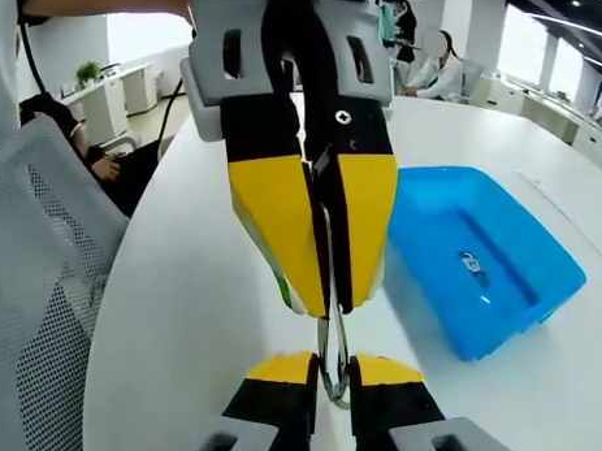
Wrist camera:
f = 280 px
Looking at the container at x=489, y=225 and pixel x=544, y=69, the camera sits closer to the container at x=489, y=225.
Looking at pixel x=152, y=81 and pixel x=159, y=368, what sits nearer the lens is pixel x=159, y=368.
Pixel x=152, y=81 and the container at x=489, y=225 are 453.1 centimeters apart.
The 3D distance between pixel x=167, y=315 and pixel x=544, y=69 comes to 622.4 centimeters.
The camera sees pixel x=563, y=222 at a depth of 25.6 centimeters.
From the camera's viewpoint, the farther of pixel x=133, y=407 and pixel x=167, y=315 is pixel x=167, y=315.
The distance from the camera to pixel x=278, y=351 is 15.9 centimeters.
